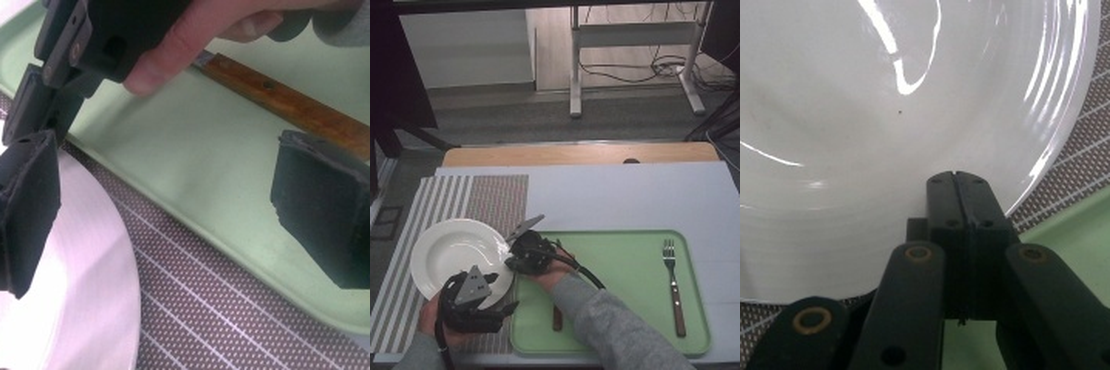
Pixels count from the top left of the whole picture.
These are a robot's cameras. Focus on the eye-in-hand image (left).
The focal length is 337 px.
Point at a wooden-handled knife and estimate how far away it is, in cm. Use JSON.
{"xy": [290, 106], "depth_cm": 17.2}
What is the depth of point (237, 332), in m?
0.14
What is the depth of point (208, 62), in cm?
19.1
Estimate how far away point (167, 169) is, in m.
0.17
